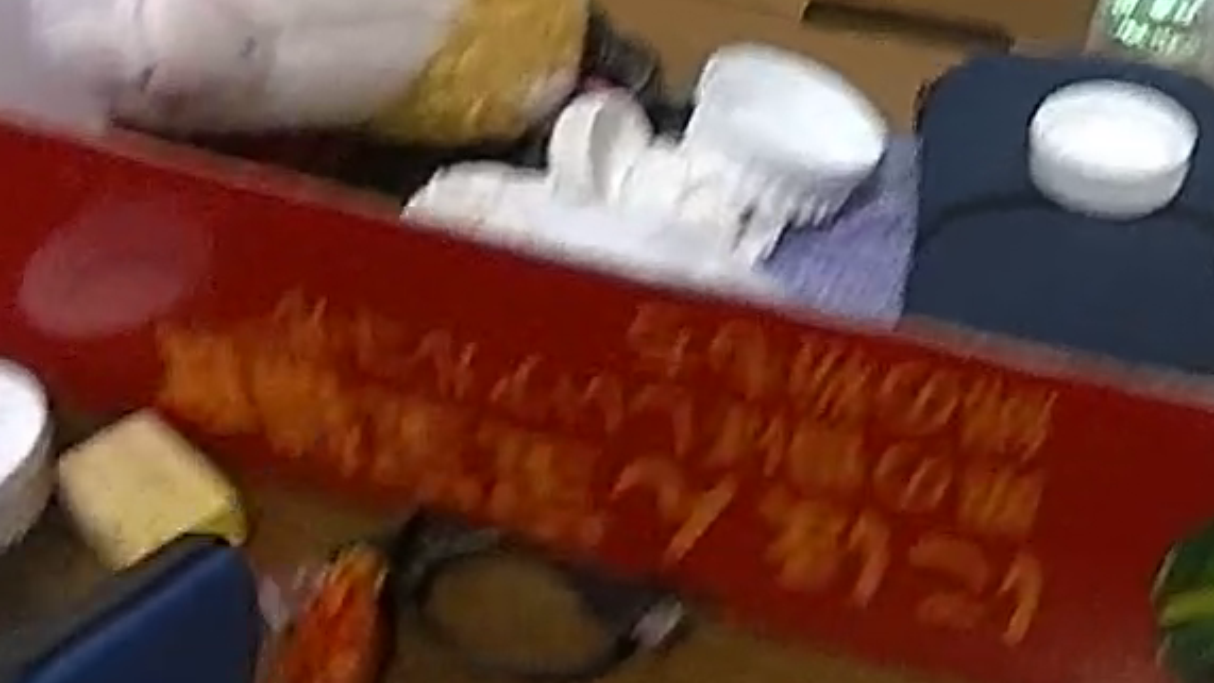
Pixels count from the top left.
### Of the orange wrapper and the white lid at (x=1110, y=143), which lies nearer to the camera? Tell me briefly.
the orange wrapper

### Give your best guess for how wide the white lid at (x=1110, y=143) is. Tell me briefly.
3.1 cm, roughly.

